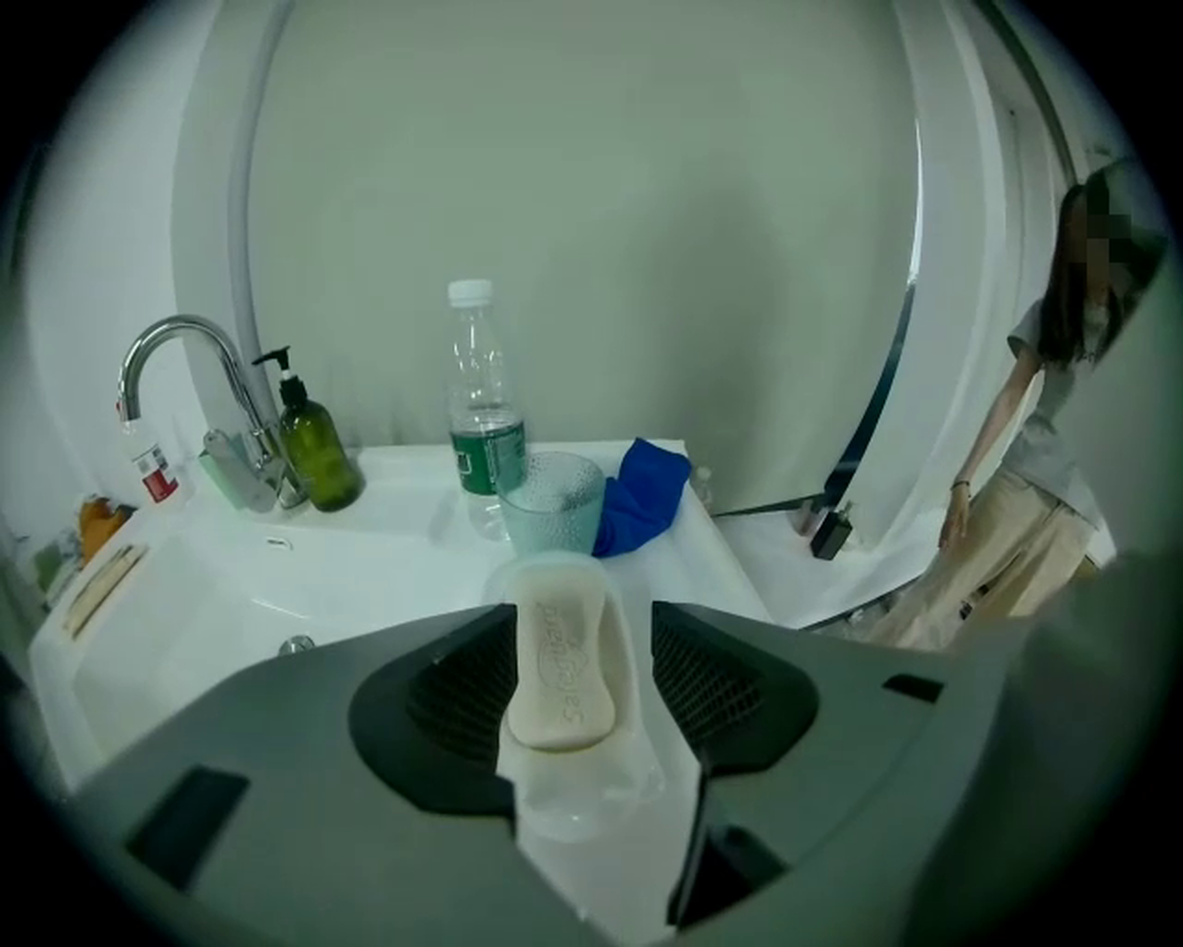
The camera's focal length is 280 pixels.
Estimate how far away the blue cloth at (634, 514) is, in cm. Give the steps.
True span ≈ 12.3 cm
Edge pixels: (621, 554), (659, 447)
Apparent span = √((659 − 621)² + (554 − 447)²) = 114 px
Depth = focal length × true span ÷ apparent span = 280 × 12.3 ÷ 114 = 30.2 cm
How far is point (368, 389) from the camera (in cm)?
43.9
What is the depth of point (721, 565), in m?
0.23
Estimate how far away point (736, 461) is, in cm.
65.1
